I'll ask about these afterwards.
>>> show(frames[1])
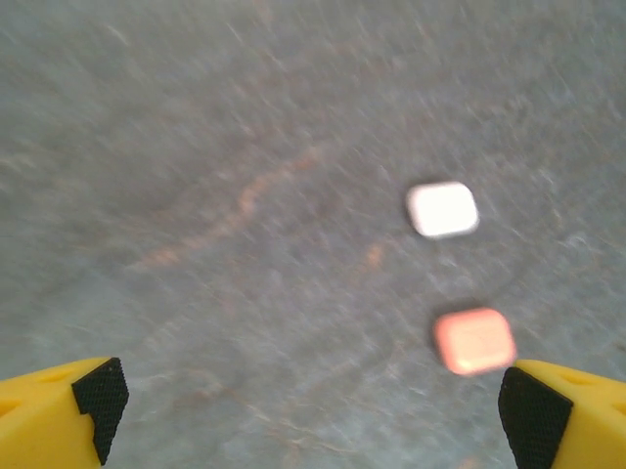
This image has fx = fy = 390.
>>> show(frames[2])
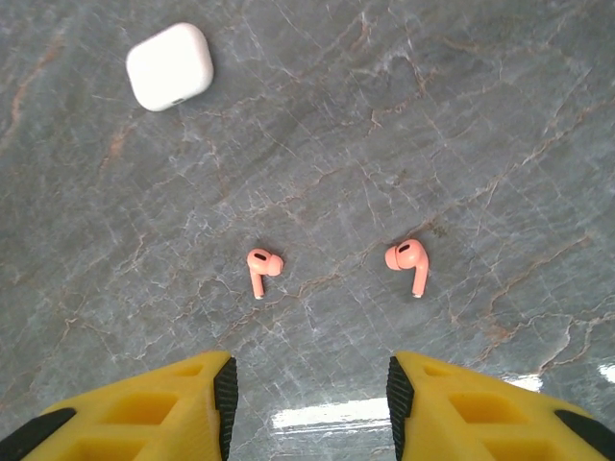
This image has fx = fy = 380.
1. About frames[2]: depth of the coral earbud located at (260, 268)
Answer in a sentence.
The camera sees the coral earbud located at (260, 268) at a depth of 23.2 centimetres.
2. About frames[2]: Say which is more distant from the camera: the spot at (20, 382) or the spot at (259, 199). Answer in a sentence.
Checking the spot at (20, 382) against the spot at (259, 199), the farther from the camera turns out to be the spot at (20, 382).
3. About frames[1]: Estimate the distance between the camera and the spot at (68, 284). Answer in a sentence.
Relative to the camera, the spot at (68, 284) sits at a depth of 26.5 centimetres.
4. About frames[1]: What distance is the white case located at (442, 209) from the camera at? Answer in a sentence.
The scene depth at the white case located at (442, 209) is 32.0 centimetres.
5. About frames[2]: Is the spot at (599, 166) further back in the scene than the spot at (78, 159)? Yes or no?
no
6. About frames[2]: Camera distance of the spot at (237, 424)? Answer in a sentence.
From where the picture was taken, the spot at (237, 424) is about 25.8 centimetres away.
